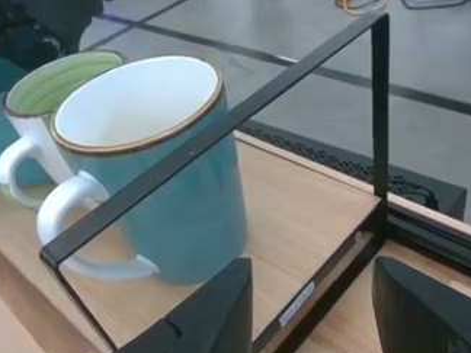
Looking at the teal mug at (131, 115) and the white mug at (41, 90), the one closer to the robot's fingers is the teal mug.
